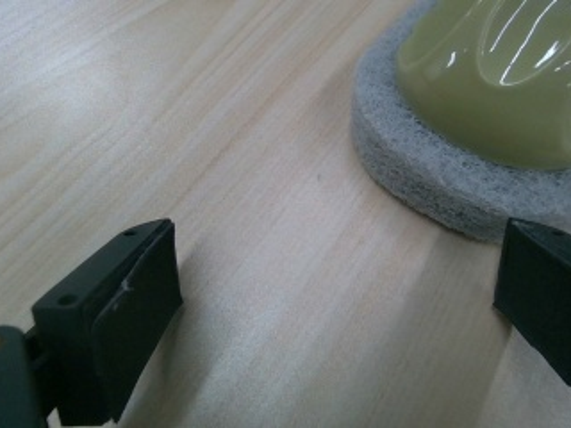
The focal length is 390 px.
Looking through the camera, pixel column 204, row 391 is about 9 centimeters away.
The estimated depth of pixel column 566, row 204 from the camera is 9 centimeters.
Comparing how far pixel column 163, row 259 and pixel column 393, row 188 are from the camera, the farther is pixel column 393, row 188.
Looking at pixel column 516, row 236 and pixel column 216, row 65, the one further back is pixel column 216, row 65.
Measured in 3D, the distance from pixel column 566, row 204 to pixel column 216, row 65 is 12 centimeters.
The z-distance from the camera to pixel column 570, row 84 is 8 centimeters.
